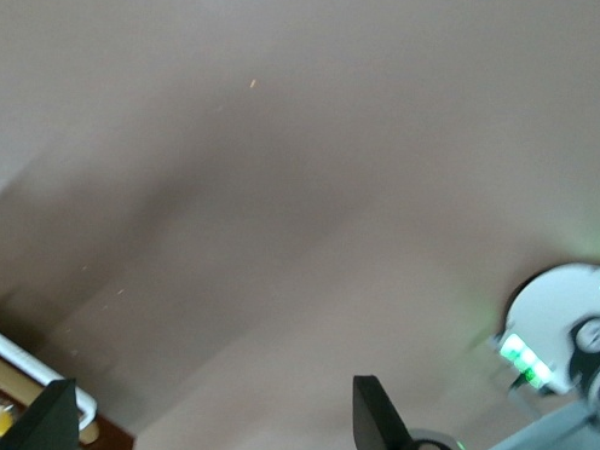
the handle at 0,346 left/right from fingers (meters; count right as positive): -0.231
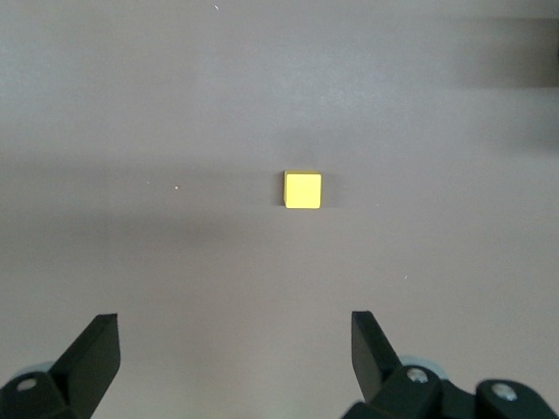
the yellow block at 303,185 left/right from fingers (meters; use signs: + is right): 0.074
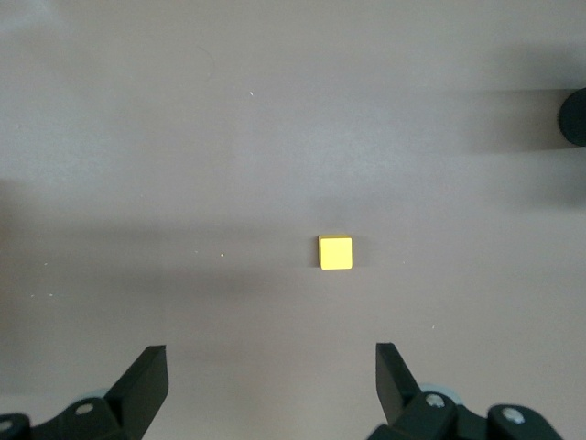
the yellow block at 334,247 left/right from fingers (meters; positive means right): 0.077
